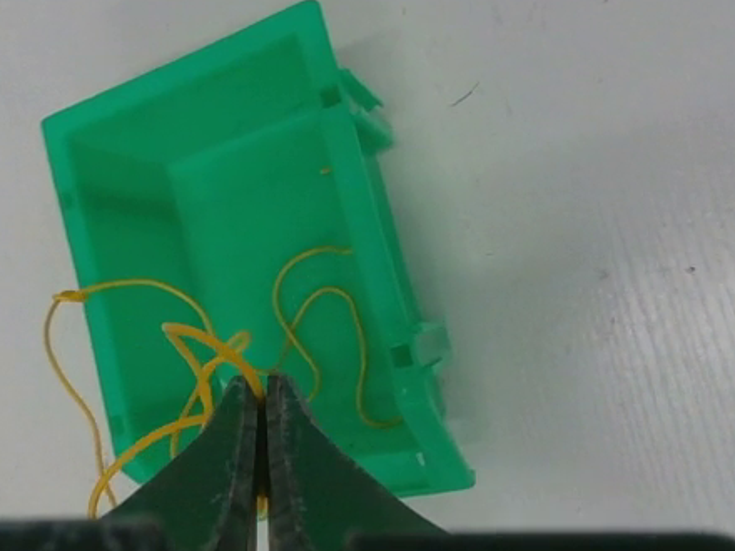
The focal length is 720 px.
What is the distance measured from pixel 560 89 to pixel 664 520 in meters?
0.173

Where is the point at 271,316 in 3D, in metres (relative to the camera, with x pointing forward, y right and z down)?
(0.328, -0.046, 0.018)

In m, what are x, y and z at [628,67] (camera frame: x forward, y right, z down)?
(0.296, 0.099, -0.081)

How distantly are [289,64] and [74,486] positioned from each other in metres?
0.244

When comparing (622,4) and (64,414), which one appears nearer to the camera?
(622,4)

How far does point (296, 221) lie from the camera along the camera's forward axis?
12.83 inches

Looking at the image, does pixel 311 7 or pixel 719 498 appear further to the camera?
pixel 719 498

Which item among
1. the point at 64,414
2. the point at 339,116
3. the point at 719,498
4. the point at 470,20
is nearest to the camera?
the point at 339,116

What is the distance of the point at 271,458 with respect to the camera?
97 millimetres

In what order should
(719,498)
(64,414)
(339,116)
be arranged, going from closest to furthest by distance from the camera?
(339,116)
(719,498)
(64,414)

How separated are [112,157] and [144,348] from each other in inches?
3.31

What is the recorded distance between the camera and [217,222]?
1.097 ft

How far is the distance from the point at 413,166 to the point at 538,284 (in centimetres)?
7.2

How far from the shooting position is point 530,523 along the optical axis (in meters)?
0.302

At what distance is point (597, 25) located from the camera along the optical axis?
0.299 metres

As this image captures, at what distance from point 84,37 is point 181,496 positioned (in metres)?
0.341

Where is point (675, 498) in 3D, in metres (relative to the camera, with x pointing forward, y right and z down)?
(0.290, 0.116, 0.085)

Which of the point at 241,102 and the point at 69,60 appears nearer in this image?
the point at 241,102

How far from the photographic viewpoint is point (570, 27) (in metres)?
0.301

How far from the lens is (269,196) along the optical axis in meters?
0.329

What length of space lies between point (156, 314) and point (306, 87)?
0.372ft

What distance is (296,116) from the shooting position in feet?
1.064

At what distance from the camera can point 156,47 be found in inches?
13.72
